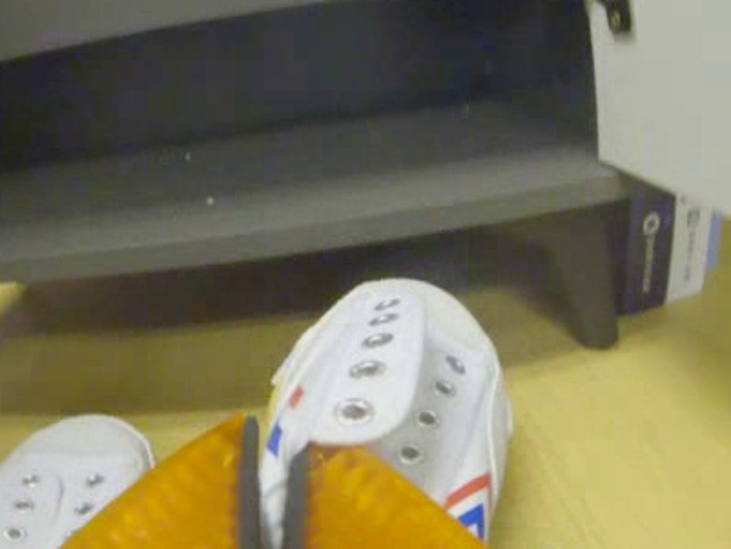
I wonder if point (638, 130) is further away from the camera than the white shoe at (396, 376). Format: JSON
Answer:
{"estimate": true}
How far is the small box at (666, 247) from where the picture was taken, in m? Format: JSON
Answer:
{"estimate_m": 0.351}
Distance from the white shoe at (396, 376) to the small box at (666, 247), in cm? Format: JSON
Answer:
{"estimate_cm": 27.3}
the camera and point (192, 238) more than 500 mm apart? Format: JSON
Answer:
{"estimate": false}
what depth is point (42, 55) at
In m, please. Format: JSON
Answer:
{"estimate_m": 0.440}
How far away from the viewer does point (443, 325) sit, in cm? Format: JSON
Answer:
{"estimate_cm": 19.3}
